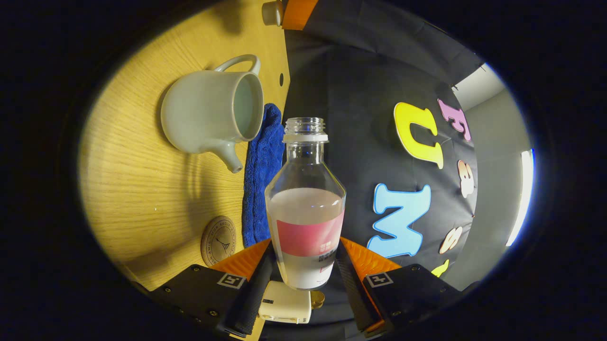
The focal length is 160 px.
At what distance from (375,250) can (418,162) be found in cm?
47.1

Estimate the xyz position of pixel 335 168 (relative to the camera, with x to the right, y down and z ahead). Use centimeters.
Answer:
(11.4, -2.6, 54.4)

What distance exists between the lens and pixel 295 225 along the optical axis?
8.8 centimetres

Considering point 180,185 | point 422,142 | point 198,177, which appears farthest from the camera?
point 422,142

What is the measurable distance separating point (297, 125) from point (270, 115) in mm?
257

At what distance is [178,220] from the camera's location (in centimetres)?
10.0

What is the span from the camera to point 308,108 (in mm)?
549

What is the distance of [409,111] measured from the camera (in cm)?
54.3

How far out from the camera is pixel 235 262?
8.7cm

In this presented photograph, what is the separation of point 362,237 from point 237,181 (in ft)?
1.620

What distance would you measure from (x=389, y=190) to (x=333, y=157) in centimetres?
26.7

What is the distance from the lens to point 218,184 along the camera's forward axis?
181mm

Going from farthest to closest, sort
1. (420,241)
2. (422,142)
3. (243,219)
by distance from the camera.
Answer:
(422,142) > (420,241) > (243,219)

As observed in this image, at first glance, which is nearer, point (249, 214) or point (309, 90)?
point (249, 214)

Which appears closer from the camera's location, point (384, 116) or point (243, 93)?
point (243, 93)

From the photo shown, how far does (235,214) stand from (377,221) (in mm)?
502

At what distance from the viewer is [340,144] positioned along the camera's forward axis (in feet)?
1.824

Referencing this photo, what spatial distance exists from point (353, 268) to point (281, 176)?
89 millimetres

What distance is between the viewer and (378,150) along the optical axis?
21.72 inches

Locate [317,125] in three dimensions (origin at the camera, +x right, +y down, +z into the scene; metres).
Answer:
(0.008, -0.036, 0.092)

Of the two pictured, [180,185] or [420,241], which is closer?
[180,185]

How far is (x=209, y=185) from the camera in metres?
0.160

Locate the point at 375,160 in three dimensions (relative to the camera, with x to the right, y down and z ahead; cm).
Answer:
(27.9, -6.2, 54.5)
